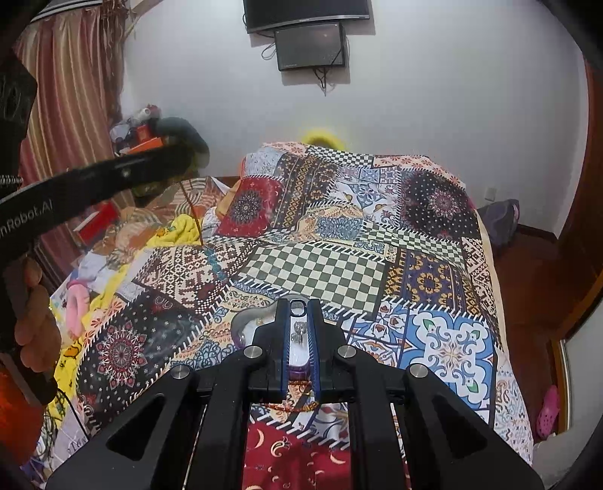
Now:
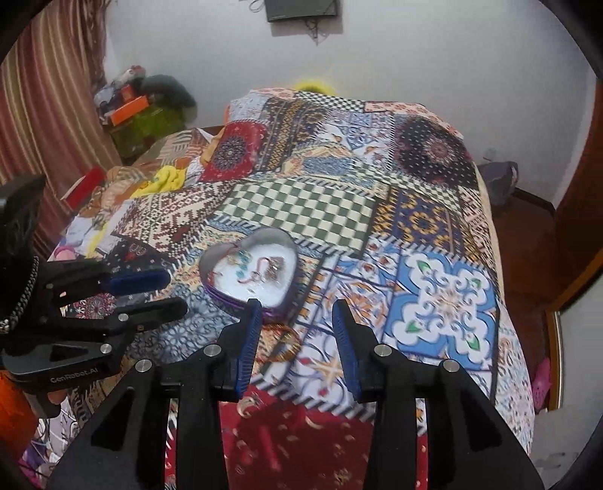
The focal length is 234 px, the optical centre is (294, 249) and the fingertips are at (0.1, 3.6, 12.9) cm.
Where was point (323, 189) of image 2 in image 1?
[339, 254]
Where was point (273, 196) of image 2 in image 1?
[293, 261]
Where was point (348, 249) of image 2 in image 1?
[362, 312]
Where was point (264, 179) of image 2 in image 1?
[283, 242]
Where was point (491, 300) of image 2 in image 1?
[489, 347]
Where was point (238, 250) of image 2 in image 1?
[265, 313]
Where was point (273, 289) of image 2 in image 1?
[299, 350]
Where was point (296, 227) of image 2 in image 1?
[315, 291]
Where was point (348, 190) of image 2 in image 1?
[361, 255]
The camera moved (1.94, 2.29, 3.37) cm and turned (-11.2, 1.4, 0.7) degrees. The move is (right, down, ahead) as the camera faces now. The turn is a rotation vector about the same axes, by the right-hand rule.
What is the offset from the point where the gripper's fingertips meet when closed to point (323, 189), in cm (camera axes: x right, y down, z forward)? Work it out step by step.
Same point in image 1: (339, 254)
Lens distortion: too large to triangulate
Estimated depth: about 32.4 cm
Right of the camera: about 4.2 cm
Down from the camera: about -8.6 cm
From the fingertips = (right, down, depth) - fingertips = (4.2, -8.6, 32.4) - (0.1, 3.6, 12.9) = (4.1, -12.2, 19.5) cm
Between the fingers? no
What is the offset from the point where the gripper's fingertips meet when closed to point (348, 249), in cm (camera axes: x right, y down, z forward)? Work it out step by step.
Same point in image 1: (362, 312)
Lens distortion: too large to triangulate
Estimated depth: about 26.2 cm
Right of the camera: about 6.2 cm
Down from the camera: about 0.1 cm
From the fingertips = (right, down, depth) - fingertips = (6.2, 0.1, 26.2) - (0.1, 3.6, 12.9) = (6.1, -3.5, 13.3) cm
Between the fingers? no
